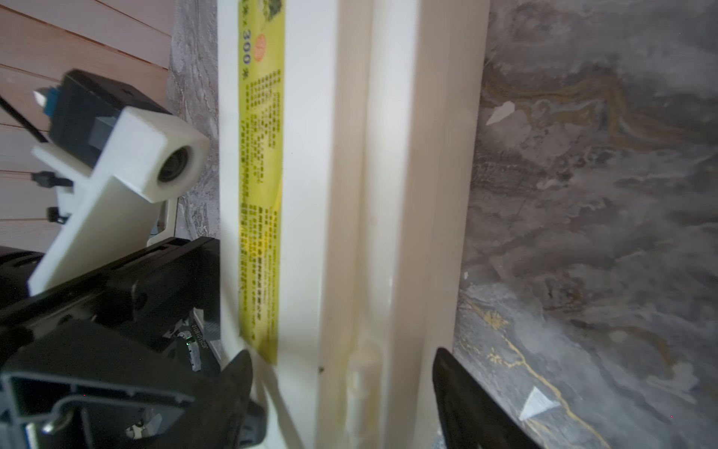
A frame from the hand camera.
Question: So is the yellow-green label left of the fingers, or right of them?
Answer: Left.

Question: How far forward must the end effector still travel before its fingertips draw even with the yellow-green label (m)?
Answer: ~0.021 meters.

Question: vertical offset of the yellow-green label from the tool axis in the end effector's frame (m)?
Answer: 0.039 meters up.

